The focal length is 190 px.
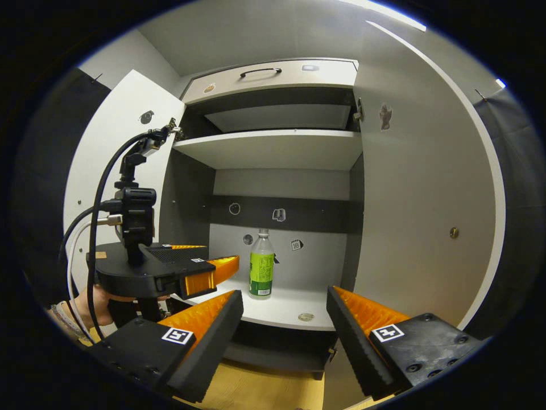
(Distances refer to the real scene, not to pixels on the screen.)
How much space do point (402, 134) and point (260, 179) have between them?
49.6 centimetres

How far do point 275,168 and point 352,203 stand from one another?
0.28 meters

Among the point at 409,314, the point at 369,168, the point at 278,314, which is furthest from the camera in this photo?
the point at 278,314

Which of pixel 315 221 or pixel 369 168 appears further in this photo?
pixel 315 221

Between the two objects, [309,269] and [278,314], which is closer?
[278,314]

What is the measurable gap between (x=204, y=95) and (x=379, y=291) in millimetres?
634

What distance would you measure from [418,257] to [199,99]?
1.990 ft

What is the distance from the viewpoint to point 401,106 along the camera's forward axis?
0.13 meters

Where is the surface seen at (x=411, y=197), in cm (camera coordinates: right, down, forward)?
(13.3, -1.0, 13.8)

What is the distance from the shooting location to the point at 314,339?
1.436 ft

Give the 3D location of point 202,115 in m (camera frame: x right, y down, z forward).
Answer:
(-0.245, -0.348, 0.521)

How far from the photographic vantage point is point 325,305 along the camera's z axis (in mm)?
377

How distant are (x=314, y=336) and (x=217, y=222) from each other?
0.58 meters

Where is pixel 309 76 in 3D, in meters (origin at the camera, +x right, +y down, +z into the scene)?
(0.088, -0.377, 0.345)

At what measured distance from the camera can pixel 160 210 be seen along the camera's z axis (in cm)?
40.2

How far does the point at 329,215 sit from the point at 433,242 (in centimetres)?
44.4

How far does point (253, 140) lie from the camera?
39.6 centimetres

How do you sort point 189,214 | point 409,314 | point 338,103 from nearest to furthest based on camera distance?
point 409,314
point 338,103
point 189,214

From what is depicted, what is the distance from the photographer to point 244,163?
57.6 centimetres

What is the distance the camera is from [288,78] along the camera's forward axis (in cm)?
35.7

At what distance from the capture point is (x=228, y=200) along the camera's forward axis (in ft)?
2.04

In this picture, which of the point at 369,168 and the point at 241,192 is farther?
the point at 241,192

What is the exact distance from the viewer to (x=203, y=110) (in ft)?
1.55
